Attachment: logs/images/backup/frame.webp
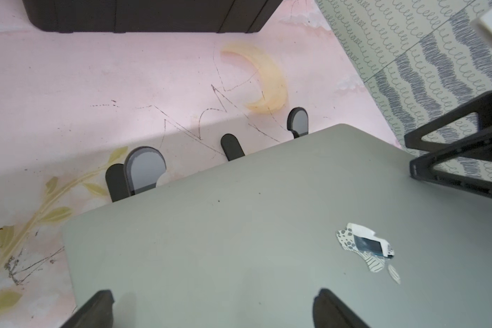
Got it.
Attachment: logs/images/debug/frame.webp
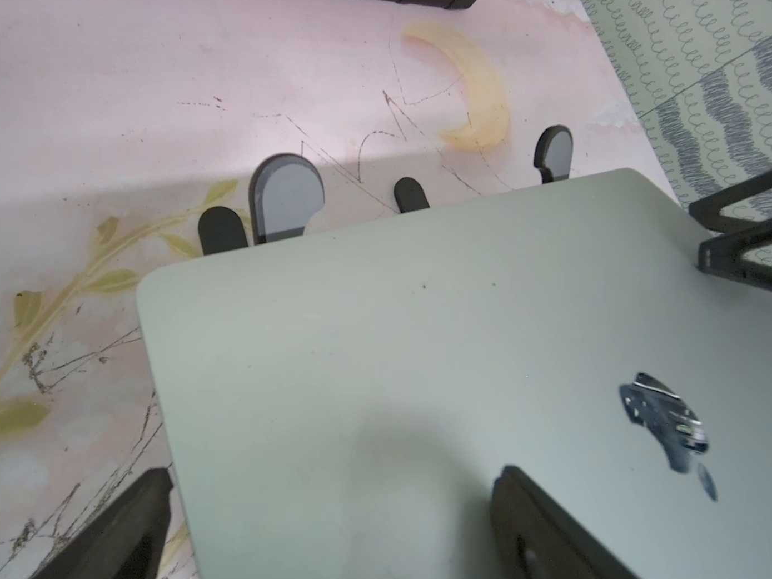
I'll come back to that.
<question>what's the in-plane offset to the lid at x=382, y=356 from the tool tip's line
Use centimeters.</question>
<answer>1.6 cm right, 1.3 cm up</answer>
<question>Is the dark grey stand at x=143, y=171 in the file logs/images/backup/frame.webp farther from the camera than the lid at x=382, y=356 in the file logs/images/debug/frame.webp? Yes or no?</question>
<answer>yes</answer>
